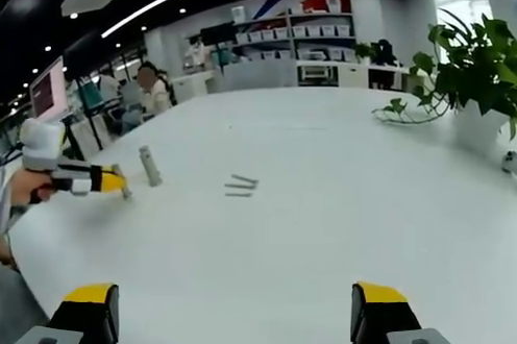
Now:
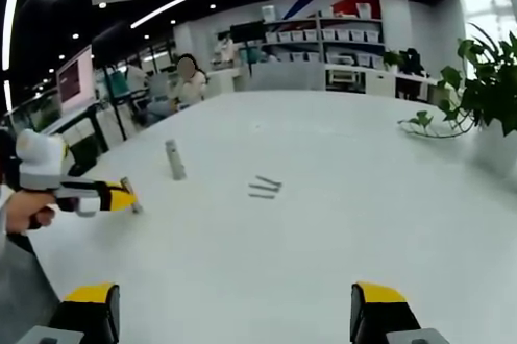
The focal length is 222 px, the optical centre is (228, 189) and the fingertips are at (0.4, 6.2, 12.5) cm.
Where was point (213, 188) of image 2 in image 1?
[189, 190]
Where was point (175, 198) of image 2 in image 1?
[153, 204]
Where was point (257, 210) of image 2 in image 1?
[235, 210]
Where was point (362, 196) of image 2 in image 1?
[341, 187]
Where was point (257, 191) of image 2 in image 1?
[234, 190]
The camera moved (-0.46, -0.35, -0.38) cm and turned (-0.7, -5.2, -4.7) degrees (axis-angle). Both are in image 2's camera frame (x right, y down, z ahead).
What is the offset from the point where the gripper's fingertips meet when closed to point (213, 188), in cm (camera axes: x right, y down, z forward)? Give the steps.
Same point in image 1: (189, 190)
Lens distortion: small
Without the rotation = (189, 190) rotated by (0.7, 5.2, 4.7) degrees = (210, 185)
Parallax in x = 210 - 213 = -3 px, too small to triangulate
Estimated depth: about 36.8 cm
Right of the camera = (x - centre x) * depth / focal length = (213 - 228) * 36.8 / 222 = -2.5 cm
Down from the camera = (y - centre y) * depth / focal length = (188 - 189) * 36.8 / 222 = -0.2 cm
Offset = (right, down, depth) - fingertips = (-2.5, -0.2, 36.8) - (0.4, 6.2, 12.5) = (-2.9, -6.4, 24.3) cm
Is that point where the fingertips would close? no
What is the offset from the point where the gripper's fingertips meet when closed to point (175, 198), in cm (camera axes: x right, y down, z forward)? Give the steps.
Same point in image 1: (153, 204)
Lens distortion: small
Without the rotation = (153, 204) rotated by (0.7, 5.2, 4.7) degrees = (174, 196)
Parallax in y = 196 - 198 = -2 px, too small to triangulate
Estimated depth: about 36.3 cm
Right of the camera = (x - centre x) * depth / focal length = (175 - 228) * 36.3 / 222 = -8.7 cm
Down from the camera = (y - centre y) * depth / focal length = (198 - 189) * 36.3 / 222 = 1.5 cm
Offset = (right, down, depth) - fingertips = (-8.7, 1.5, 36.3) - (0.4, 6.2, 12.5) = (-9.1, -4.7, 23.8) cm
Is that point where the fingertips would close? no
